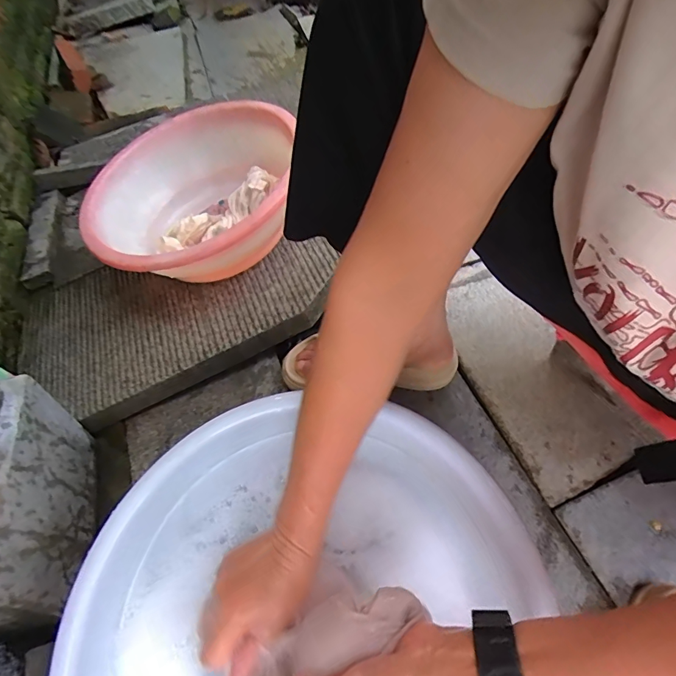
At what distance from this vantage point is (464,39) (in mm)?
183

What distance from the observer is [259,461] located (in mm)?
461

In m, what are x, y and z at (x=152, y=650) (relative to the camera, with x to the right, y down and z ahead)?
(-0.163, 0.275, 0.363)

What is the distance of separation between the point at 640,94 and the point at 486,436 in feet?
1.553

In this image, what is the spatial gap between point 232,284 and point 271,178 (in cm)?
18.3

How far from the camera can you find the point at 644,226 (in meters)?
0.182

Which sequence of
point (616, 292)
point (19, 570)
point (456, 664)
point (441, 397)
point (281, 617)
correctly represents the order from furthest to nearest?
point (441, 397), point (19, 570), point (281, 617), point (456, 664), point (616, 292)

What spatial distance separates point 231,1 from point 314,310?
5.092 feet

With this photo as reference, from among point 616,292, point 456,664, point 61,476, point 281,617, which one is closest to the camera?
point 616,292

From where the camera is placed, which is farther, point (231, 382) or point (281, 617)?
point (231, 382)

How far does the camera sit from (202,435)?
0.413m

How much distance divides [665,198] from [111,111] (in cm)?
130.1

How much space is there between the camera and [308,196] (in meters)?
0.397

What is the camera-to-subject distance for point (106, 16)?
4.720ft

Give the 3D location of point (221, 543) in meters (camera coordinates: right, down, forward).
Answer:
(-0.123, 0.217, 0.436)

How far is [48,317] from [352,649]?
700mm

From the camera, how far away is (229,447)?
431 millimetres

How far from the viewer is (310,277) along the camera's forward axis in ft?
2.044

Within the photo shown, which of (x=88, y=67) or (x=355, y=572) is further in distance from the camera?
(x=88, y=67)

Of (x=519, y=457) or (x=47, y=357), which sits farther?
(x=47, y=357)

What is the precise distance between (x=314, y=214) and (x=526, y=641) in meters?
0.370

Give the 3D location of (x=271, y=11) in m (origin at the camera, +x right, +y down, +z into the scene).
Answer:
(-0.233, -1.139, 1.441)

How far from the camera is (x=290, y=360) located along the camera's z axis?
0.595 m
